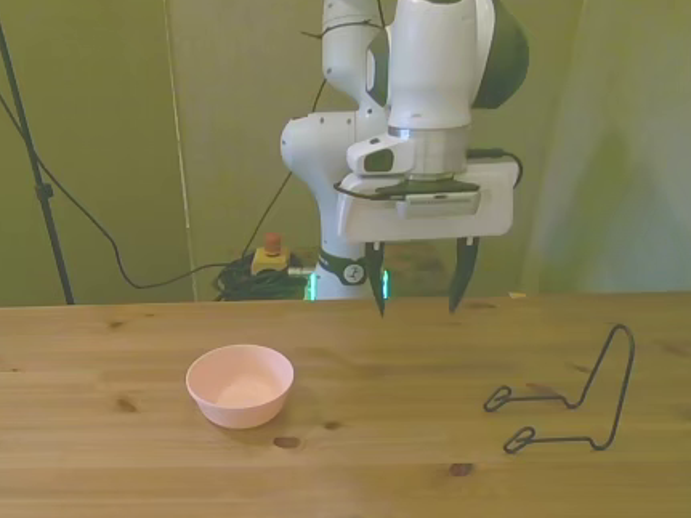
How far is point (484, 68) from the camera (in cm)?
69.1
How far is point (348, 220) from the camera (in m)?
0.705
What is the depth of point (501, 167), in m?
0.689
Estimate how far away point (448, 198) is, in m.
0.695
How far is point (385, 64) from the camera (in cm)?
67.1
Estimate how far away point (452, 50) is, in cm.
60.5
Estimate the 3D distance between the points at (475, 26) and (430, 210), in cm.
18.2
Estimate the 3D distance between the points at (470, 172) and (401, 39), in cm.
15.6
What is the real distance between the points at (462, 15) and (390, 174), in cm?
15.7
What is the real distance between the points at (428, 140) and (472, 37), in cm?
9.9
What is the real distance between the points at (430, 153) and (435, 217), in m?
0.080
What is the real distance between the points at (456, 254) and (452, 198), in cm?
7.0
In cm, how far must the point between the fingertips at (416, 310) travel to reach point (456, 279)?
6.0
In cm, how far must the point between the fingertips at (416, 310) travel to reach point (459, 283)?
6.0
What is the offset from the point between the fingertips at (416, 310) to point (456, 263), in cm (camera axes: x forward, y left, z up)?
-3.6, -3.7, 5.2
